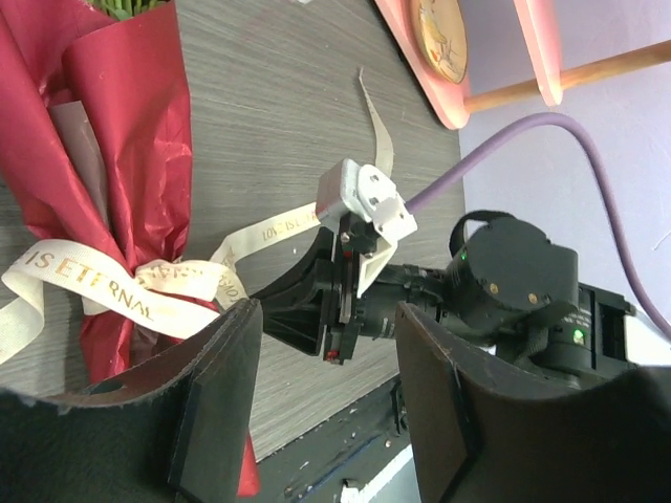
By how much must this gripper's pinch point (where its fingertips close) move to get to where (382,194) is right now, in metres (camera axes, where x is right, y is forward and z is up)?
(0.030, 0.091, 0.053)

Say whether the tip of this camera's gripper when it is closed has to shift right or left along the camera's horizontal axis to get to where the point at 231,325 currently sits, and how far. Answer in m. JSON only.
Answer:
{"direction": "left", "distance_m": 0.025}

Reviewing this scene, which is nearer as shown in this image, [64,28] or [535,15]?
[64,28]

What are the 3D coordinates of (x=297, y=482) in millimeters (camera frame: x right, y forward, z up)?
(-40, 414, -232)

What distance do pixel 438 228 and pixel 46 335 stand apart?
0.604 meters

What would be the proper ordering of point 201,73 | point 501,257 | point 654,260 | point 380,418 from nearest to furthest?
point 501,257
point 201,73
point 380,418
point 654,260

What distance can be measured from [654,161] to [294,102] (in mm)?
625

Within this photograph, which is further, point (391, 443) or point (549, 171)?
point (549, 171)

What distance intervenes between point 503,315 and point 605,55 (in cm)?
71.0

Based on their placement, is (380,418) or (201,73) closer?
(201,73)

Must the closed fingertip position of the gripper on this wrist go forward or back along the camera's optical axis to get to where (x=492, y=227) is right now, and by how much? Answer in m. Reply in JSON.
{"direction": "forward", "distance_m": 0.091}

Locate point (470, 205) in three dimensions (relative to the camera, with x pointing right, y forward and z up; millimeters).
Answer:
(281, 865, 101)

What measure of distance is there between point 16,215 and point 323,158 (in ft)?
1.009

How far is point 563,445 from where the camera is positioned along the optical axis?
0.047 meters

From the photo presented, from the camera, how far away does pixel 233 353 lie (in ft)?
0.340

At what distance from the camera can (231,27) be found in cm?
38.2

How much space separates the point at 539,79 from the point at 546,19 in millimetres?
96

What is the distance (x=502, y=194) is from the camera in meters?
0.827

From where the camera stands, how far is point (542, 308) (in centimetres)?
23.0

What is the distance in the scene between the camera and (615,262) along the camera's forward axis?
2.387ft

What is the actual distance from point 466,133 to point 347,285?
0.694m

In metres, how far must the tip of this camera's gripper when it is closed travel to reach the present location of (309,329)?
0.174

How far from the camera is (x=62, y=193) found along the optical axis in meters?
0.208

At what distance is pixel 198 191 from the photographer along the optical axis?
0.346 metres

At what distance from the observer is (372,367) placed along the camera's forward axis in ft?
1.759

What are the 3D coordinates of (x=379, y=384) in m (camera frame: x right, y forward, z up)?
(0.057, 0.548, -0.173)

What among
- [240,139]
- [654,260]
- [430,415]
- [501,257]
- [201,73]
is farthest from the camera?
[654,260]
